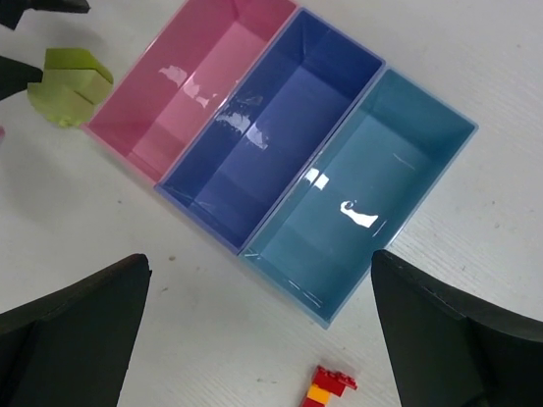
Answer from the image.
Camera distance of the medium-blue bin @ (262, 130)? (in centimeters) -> 33.6 cm.
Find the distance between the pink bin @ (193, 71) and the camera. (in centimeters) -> Looks like 35.0 cm.
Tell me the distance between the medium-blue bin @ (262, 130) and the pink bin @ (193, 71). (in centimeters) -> approx 8.5 cm
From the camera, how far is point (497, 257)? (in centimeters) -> 30.6 cm, roughly.
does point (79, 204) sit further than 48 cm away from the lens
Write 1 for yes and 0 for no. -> 0
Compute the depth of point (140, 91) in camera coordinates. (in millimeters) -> Estimated at 307 mm.
